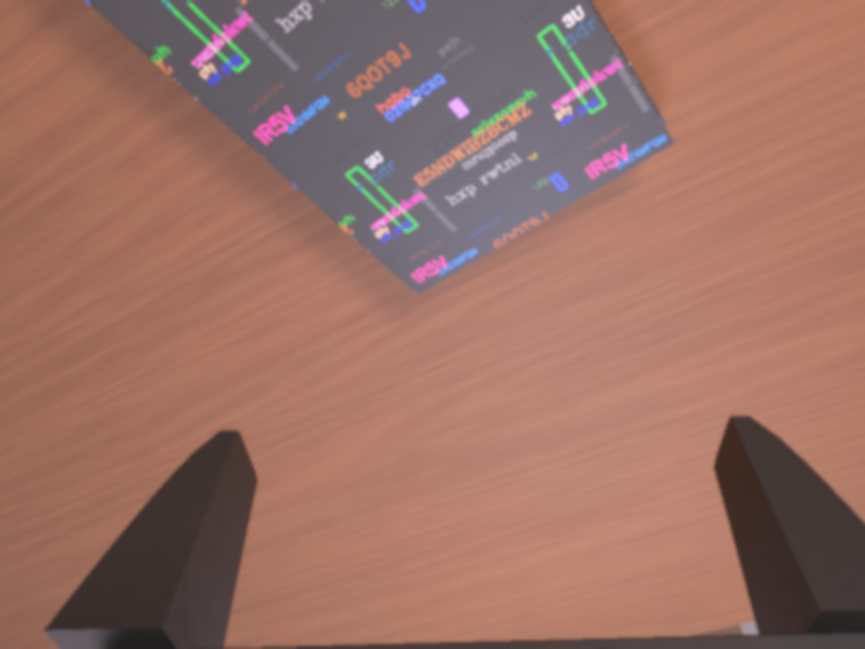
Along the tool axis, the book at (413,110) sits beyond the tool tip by 0.155 m.
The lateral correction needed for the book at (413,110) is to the left.
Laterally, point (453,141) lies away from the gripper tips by 0.008 m to the left.
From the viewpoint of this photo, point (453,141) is 0.271 m away.
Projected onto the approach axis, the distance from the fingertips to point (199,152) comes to 0.171 m.
